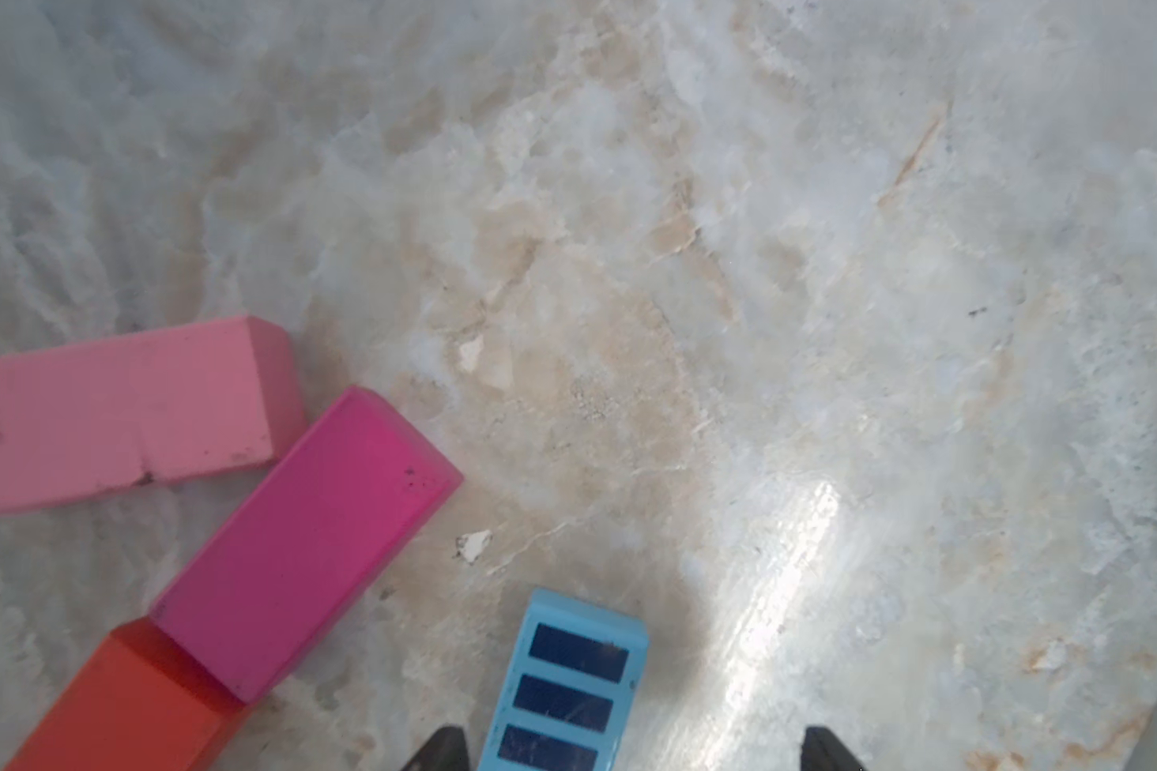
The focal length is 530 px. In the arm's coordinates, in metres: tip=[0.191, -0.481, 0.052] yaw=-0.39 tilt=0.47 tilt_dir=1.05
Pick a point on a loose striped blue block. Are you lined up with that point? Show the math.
Loose striped blue block: at (553, 745)
Spot straight below the gripper: (629, 686)
Offset right in the image: about -0.017 m
Offset up in the image: about -0.012 m
Image right, in the arm's axes = (cos(yaw), sin(yaw)) = (cos(-0.39), sin(-0.39)) = (0.925, -0.380)
Image up, in the arm's axes = (-sin(yaw), cos(yaw)) = (0.380, 0.925)
Move = offset right * image right + offset up * image up = -0.017 * (0.925, -0.380) + (-0.012) * (0.380, 0.925) = (-0.020, -0.005) m
Goal = tip + move = (0.191, -0.481) + (-0.020, -0.005) = (0.171, -0.486) m
Length of the move = sqrt((-0.020)^2 + (-0.005)^2) = 0.021 m
Lined up (within 0.02 m)? 0.021 >= 0.02, so no
